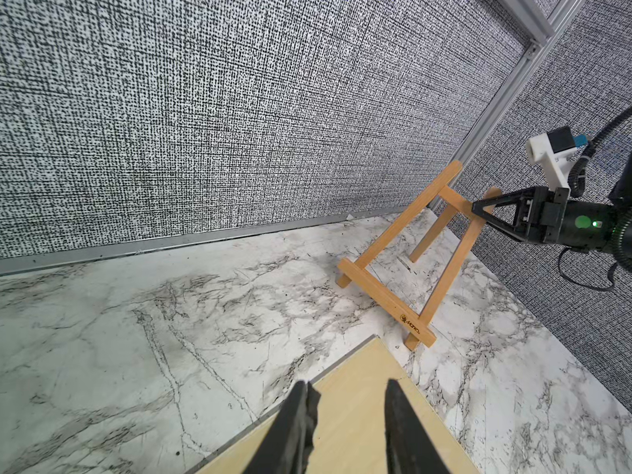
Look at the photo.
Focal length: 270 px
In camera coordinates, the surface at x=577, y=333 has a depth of 23.2 inches.
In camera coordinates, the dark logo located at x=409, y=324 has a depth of 15.6 inches.
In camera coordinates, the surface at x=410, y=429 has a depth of 2.7 inches.
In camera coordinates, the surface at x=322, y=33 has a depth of 14.4 inches.
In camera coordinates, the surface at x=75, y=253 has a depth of 14.5 inches.
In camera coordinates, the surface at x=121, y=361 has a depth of 11.9 inches.
